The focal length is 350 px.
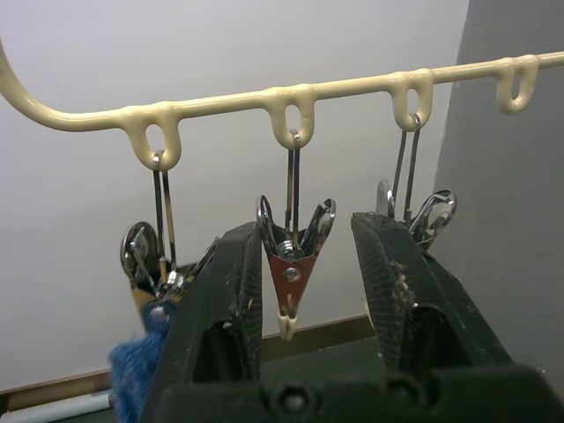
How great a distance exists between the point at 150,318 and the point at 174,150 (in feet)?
0.192

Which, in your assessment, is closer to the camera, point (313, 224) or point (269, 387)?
point (269, 387)

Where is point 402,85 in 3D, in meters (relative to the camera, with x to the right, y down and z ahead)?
(0.043, -0.044, 0.124)

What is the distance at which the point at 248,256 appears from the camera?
0.083 m

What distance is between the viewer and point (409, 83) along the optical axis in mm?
126

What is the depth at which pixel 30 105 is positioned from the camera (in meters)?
0.110

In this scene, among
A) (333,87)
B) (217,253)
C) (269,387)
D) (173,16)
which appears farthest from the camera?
(173,16)

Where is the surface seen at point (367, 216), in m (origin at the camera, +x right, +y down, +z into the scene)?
(0.024, 0.002, 0.101)

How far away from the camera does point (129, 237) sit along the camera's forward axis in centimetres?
13.0

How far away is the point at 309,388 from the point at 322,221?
0.240 feet

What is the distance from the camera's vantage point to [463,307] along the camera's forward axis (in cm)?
6.5

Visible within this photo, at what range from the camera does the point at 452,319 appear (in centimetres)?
6.3

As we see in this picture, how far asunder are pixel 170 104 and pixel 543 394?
0.113 m

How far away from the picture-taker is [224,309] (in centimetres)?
6.6

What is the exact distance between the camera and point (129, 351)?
0.113 metres

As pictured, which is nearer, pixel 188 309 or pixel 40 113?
pixel 188 309

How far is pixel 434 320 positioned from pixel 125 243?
0.109 m

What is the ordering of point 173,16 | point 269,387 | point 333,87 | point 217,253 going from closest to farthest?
point 269,387, point 217,253, point 333,87, point 173,16

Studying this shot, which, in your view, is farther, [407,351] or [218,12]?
[218,12]

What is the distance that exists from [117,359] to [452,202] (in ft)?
0.551

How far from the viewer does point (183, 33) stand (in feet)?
2.094

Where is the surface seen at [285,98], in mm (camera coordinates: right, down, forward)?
(1, -36, 114)
